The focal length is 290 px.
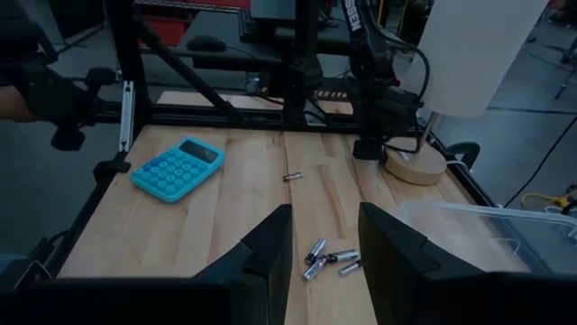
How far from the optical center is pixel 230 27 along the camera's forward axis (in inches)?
46.50

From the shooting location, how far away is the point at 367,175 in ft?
2.09

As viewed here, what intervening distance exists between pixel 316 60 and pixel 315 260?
43.6cm

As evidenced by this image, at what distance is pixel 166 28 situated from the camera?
2.51 metres

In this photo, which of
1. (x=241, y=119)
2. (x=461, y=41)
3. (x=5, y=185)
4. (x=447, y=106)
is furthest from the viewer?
(x=5, y=185)

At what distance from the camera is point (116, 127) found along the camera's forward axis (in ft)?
2.23

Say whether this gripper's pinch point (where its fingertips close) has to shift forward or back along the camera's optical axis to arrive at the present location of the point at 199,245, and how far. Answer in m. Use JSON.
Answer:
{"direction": "forward", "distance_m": 0.344}

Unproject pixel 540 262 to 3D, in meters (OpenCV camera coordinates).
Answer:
(0.384, 0.152, 0.450)

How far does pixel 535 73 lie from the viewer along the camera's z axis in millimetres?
4237

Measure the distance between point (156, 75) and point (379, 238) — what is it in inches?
118.54

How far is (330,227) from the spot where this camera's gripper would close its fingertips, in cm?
41.6

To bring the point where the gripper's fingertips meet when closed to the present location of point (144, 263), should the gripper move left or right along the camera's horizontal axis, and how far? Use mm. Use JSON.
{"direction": "left", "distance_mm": 222}

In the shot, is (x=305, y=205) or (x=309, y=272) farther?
(x=305, y=205)

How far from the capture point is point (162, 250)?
0.44 m

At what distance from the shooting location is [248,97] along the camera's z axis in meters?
0.86

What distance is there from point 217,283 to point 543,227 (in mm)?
492

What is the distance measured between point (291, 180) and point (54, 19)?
412.2 centimetres

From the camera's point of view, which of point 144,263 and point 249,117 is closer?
point 144,263

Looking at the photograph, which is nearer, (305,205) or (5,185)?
(305,205)

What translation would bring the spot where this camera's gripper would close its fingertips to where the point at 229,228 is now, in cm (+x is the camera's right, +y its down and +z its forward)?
(-11.4, 8.8, 37.6)

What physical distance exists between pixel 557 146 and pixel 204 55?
10.586 feet

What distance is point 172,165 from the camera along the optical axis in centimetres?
55.3

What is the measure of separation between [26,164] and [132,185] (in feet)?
5.60

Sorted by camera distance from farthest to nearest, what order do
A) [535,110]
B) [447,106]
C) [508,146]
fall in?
[535,110] > [508,146] > [447,106]

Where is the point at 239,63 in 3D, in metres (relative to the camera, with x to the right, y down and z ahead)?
(-0.172, -0.328, 0.959)

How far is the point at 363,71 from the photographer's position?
0.55 metres

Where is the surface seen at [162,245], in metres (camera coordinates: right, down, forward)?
(-0.197, 0.124, 0.446)
